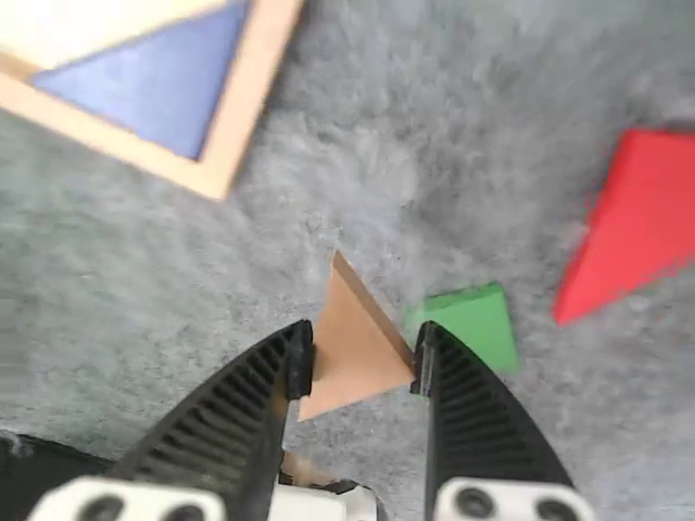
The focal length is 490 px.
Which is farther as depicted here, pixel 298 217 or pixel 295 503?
pixel 295 503

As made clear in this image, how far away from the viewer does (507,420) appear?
0.308 feet

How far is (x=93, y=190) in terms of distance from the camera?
0.538 feet

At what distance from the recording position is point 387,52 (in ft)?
0.450

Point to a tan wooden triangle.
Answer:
(350, 368)

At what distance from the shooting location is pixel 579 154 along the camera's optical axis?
0.498ft

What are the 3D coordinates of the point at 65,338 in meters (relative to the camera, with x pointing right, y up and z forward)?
(-0.118, -0.031, 0.199)

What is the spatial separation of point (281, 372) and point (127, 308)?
0.363 feet

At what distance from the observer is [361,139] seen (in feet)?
0.495

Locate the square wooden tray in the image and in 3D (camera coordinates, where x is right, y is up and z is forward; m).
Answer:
[248,114], at (-0.031, 0.042, 0.139)

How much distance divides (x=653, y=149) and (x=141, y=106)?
0.147m

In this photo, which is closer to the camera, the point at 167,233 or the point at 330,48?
the point at 330,48

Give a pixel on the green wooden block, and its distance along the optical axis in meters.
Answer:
[475,327], 0.178 meters

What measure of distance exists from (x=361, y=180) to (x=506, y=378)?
0.106 meters

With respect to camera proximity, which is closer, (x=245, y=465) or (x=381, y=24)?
(x=245, y=465)

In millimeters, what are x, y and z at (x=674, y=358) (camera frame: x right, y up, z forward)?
(126, -39, 195)

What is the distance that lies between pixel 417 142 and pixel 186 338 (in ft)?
0.393

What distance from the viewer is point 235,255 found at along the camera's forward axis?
175 millimetres

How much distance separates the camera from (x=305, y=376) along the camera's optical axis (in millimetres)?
115

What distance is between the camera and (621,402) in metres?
0.208
